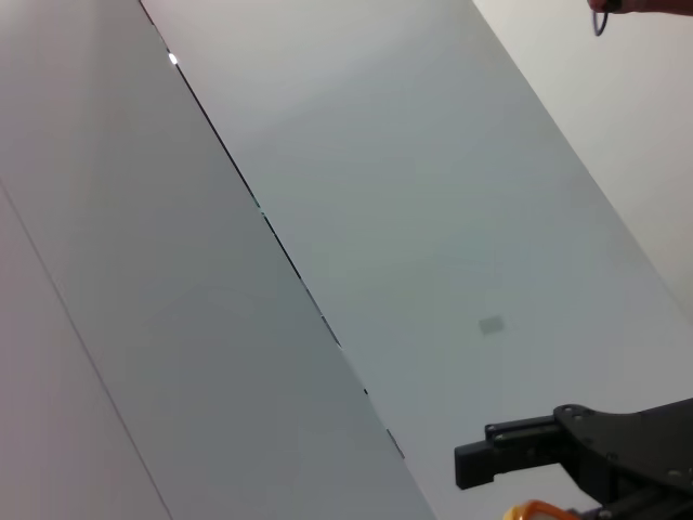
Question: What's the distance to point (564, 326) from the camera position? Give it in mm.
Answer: 838 mm

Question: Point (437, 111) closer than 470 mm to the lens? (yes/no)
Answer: No

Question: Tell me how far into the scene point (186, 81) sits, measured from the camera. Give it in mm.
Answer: 962 mm

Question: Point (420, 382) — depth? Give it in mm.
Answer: 904 mm

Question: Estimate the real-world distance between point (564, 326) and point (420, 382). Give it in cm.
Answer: 20 cm

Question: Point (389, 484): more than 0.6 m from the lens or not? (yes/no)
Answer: Yes

